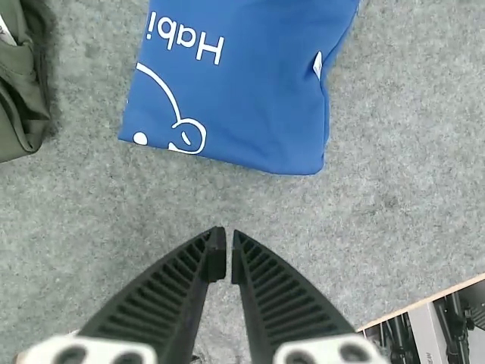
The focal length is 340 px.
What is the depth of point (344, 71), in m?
0.29
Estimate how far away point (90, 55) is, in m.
0.25
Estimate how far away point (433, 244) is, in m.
0.32
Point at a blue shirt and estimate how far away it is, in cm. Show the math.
Pixel: (242, 84)
Endpoints: (140, 48), (326, 89)
Apparent span = √((326 − 140)² + (89 − 48)²) = 190 px
Physical span ≈ 13.8 cm
Distance from the camera = focal length × physical span ÷ apparent span = 340 × 13.8 ÷ 190 = 24.7 cm
